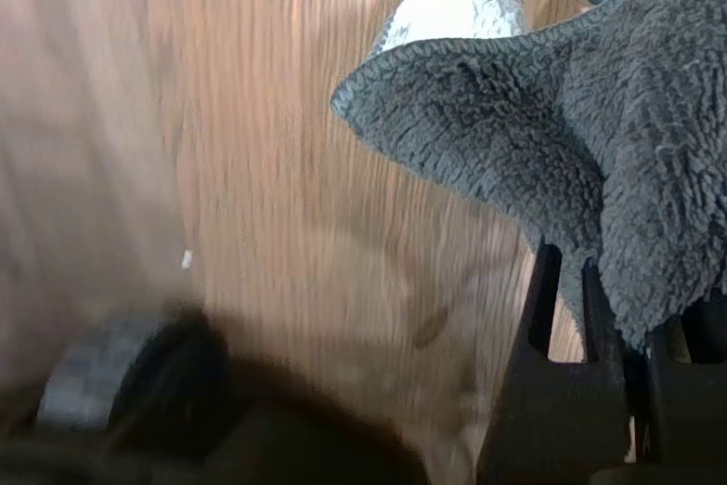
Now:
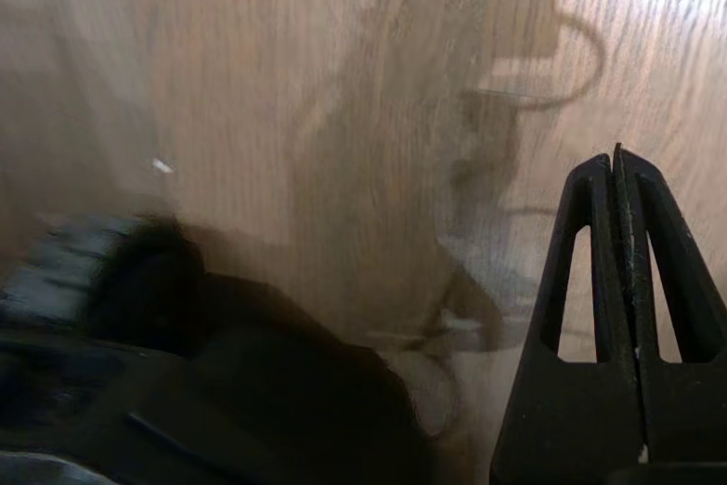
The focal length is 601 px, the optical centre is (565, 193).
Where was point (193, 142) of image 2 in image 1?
[217, 239]
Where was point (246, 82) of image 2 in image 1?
[266, 186]
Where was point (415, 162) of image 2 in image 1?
[427, 258]
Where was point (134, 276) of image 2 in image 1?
[162, 373]
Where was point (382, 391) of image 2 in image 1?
[396, 462]
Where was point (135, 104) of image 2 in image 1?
[162, 205]
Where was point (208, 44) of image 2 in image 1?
[230, 153]
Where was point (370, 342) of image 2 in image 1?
[386, 417]
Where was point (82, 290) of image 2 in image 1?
[115, 395]
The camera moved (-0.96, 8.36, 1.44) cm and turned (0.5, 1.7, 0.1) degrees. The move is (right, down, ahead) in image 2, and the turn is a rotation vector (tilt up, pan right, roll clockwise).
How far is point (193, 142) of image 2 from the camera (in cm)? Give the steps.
Same point in image 1: (217, 239)
Lens distortion: small
Without the rotation = (217, 239) rotated by (-0.5, -1.7, -0.1) degrees = (193, 246)
Disparity in y = 246 - 142 = 104 px
Pixels from centre = 246 - 193 = 53 px
Depth = (focal length × move down - pixels from centre × move ahead) / disparity = (601 × 8.36 - 53 × 1.44) / 104 = (5024.36 - 76.32) / 104 = 4948.04 / 104 = 47.6 cm
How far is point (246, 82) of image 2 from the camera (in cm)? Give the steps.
Same point in image 1: (266, 186)
Lens distortion: small
Without the rotation = (266, 186) rotated by (-0.5, -1.7, -0.1) degrees = (243, 192)
Disparity in y = 192 - 82 = 110 px
Pixels from centre = 192 - 193 = -1 px
Depth = (focal length × move down - pixels from centre × move ahead) / disparity = (601 × 8.36 - (-1) × 1.44) / 110 = (5024.36 - (-1.44)) / 110 = 5025.8 / 110 = 45.7 cm
